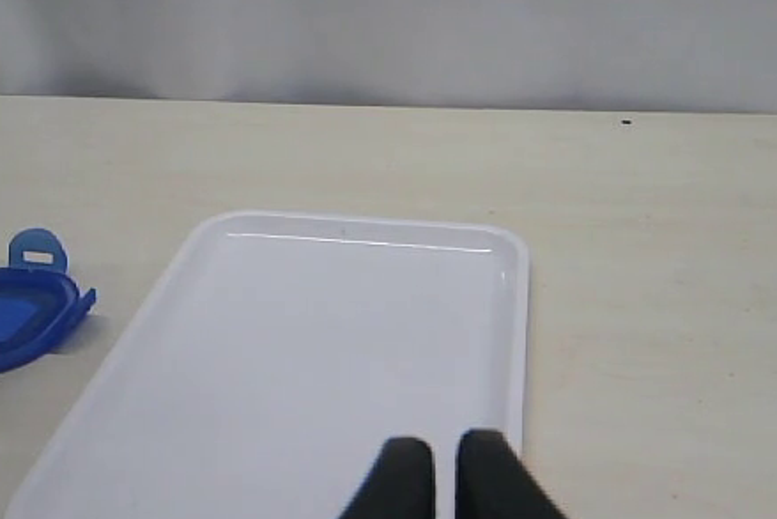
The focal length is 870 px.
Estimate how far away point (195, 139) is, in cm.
65.6
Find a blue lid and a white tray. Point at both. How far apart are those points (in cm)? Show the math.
Blue lid: pixel (13, 312), depth: about 47.4 cm
White tray: pixel (296, 339), depth: about 45.9 cm
Gap in the image plane: about 15.5 cm
Depth gap = 47.4 - 45.9 = 1.5 cm
Distance = sqrt(gap in the image plane^2 + depth gap^2) = sqrt(15.5^2 + 1.5^2) = 15.6 cm
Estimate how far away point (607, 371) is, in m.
0.439
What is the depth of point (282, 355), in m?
0.448
